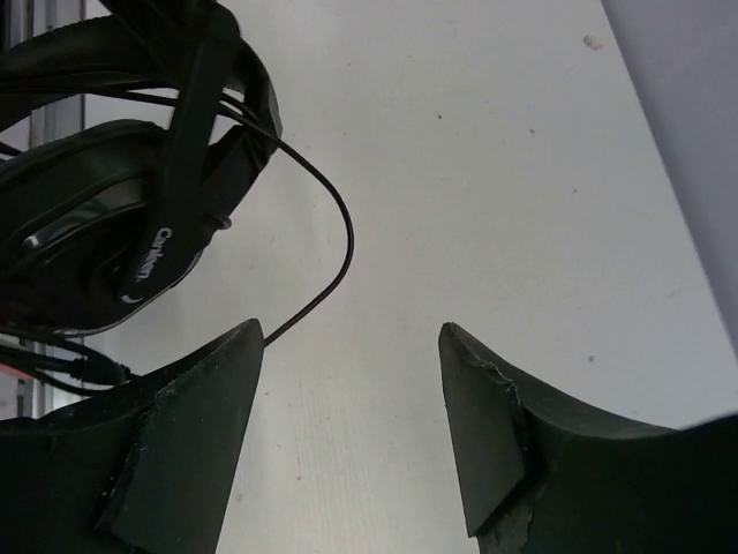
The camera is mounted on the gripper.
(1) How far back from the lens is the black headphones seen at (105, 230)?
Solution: about 0.157m
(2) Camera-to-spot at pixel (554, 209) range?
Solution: about 0.559m
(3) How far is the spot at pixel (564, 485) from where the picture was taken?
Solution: about 0.064m
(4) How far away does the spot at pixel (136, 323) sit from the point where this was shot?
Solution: about 0.369m
